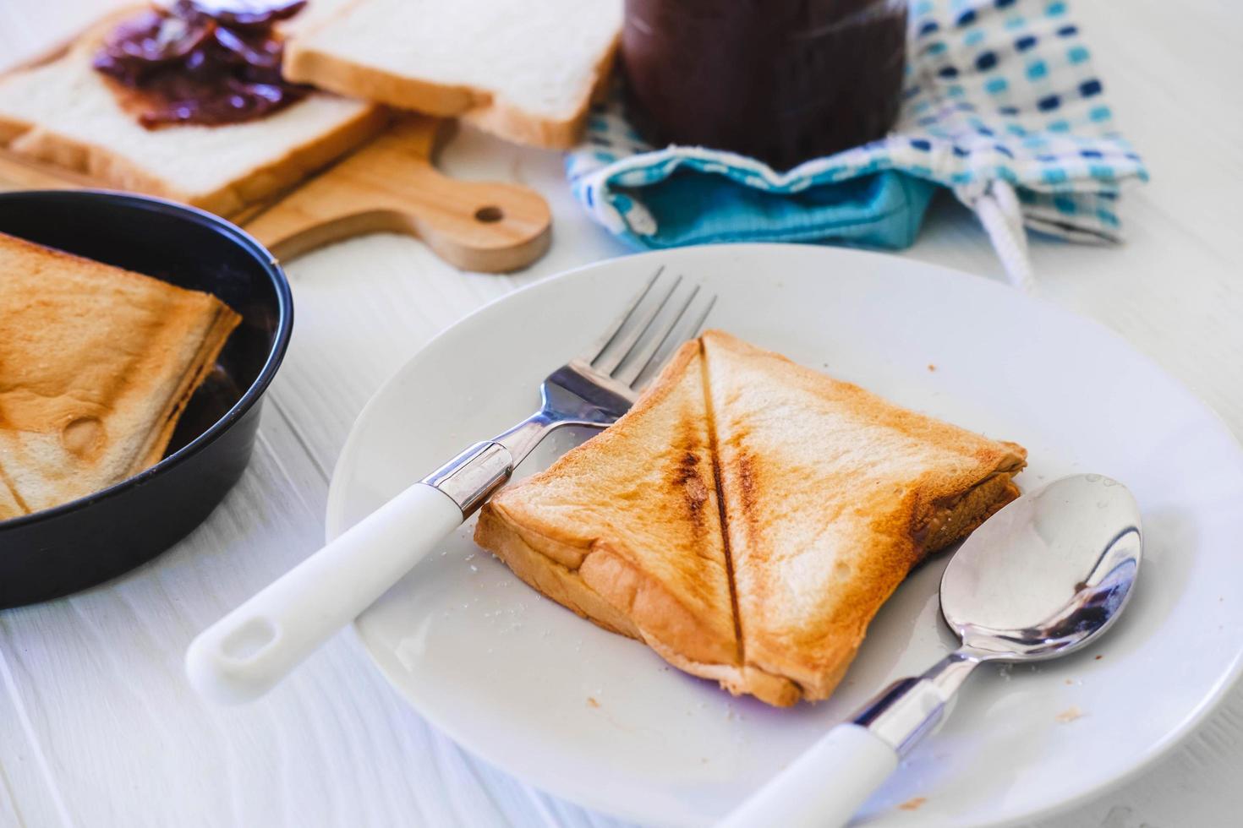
What depth does the camera see the toasted sandwich at (747, 518) at? Round it. Say it as you would aloud. Answer: Forty-seven centimetres
How far is the fork from where the picture was taken? Round it. Say it as you would aloud. Answer: Forty-five centimetres
Give the depth of the spoon bowl at (1046, 571) relative to the camera. Round it. Say it as you would aloud. Answer: Forty-five centimetres
Next: depth of the spot at (874, 369) minus depth of the spot at (730, 677). Round it. Say it as you would aloud. Answer: Thirteen centimetres
Depth of the spot at (139, 291) from the viewer? Round it. Say it as you would aloud. Answer: Fifty-four centimetres
Find the distance between the spot at (1223, 654) and the camera. Round it. Say it as you would aloud. Answer: Forty-two centimetres
